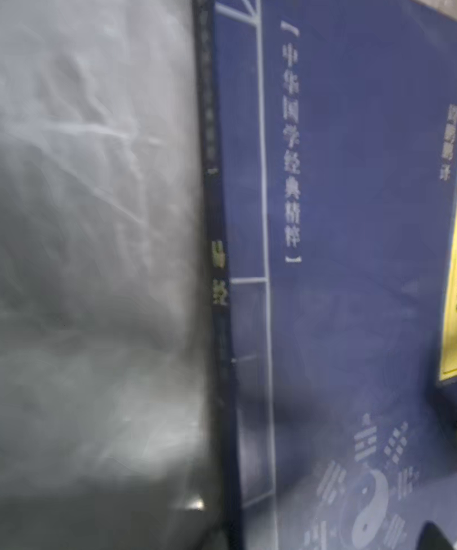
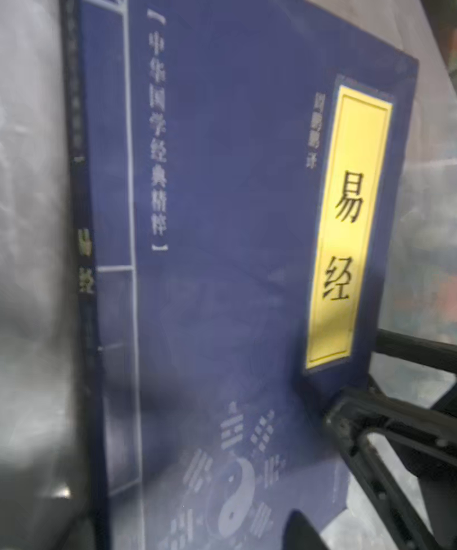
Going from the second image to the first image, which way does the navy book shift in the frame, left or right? Right.
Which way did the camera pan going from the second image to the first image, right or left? Left.
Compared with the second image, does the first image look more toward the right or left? Left.
